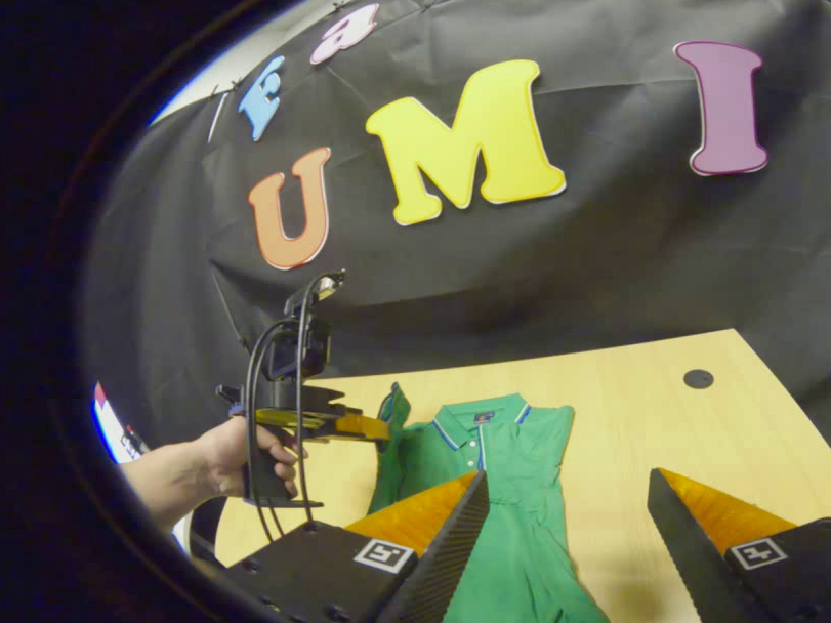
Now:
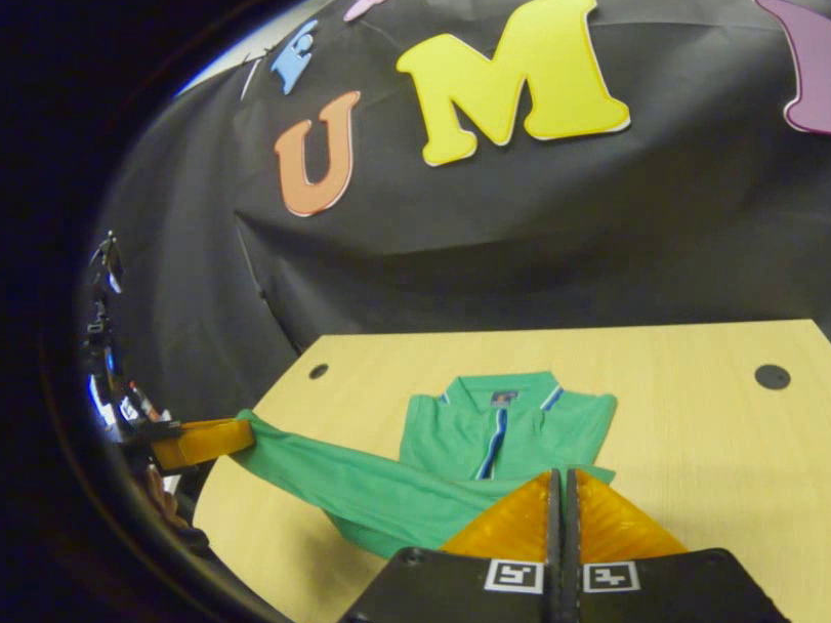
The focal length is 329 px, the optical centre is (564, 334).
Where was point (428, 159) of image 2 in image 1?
[399, 219]
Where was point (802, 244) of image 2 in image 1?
[716, 268]
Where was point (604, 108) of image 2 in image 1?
[544, 175]
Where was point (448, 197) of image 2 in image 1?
[417, 253]
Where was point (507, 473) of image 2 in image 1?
[497, 473]
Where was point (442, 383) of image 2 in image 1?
[430, 412]
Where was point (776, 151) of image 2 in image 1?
[687, 192]
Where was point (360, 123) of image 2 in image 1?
[332, 180]
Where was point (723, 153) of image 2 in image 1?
[642, 204]
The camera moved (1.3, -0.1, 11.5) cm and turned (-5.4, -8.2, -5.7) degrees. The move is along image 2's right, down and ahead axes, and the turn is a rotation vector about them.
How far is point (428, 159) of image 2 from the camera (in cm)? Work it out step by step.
In image 1: (399, 219)
Lens distortion: too large to triangulate
Depth ≈ 43.4 cm
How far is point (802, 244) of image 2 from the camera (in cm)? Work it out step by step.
In image 1: (716, 268)
Lens distortion: too large to triangulate
Depth ≈ 38.8 cm
